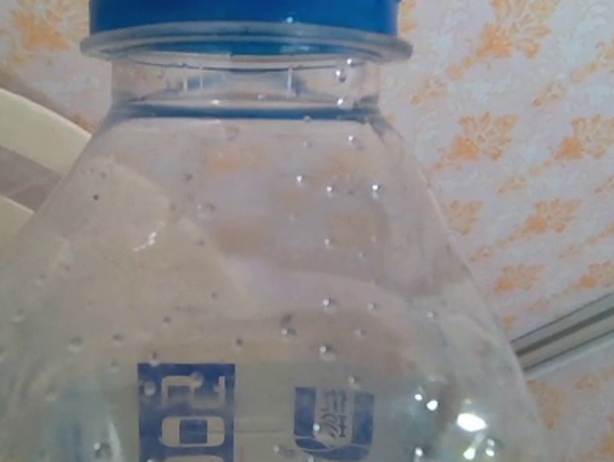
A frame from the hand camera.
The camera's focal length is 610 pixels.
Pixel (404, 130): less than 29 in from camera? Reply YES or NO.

YES

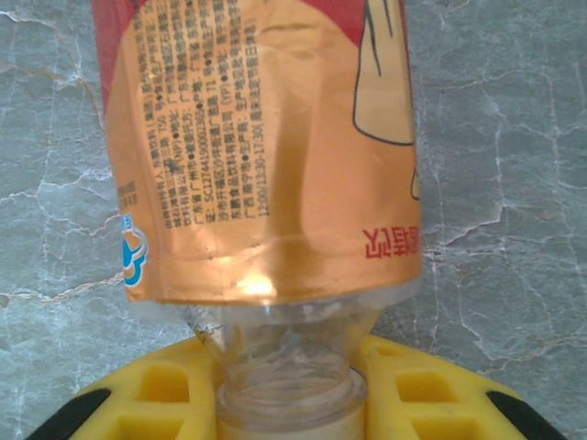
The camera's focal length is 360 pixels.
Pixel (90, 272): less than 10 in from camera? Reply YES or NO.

YES

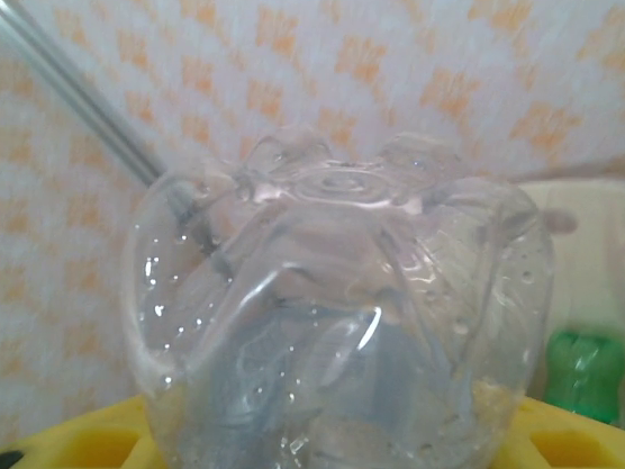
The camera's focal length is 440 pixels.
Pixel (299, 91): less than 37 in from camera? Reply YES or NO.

YES

